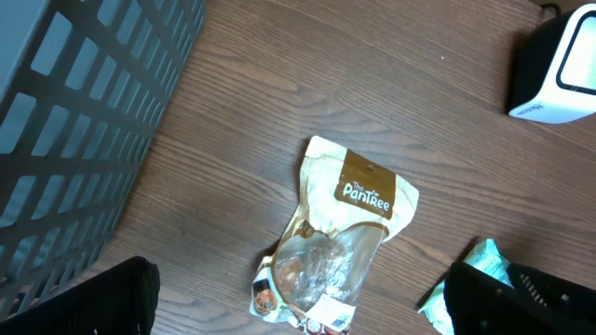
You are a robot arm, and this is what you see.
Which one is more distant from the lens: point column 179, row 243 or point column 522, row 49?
point column 522, row 49
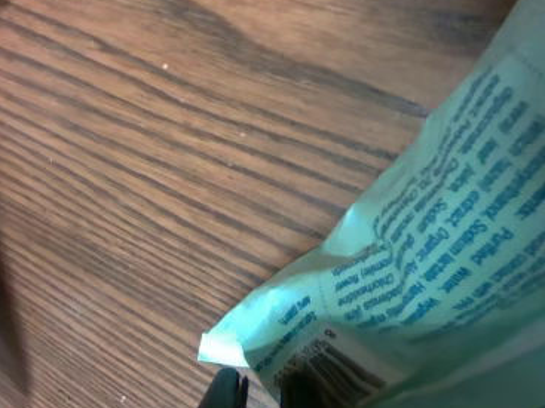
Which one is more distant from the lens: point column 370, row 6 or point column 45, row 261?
point column 45, row 261
